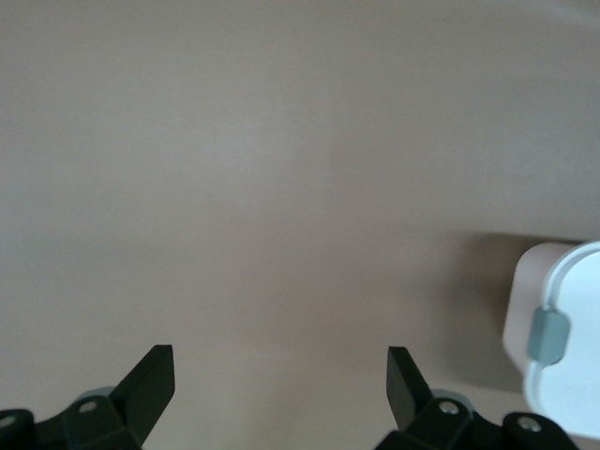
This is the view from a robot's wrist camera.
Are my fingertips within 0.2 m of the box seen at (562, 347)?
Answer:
No
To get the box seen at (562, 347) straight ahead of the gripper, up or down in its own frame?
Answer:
Down
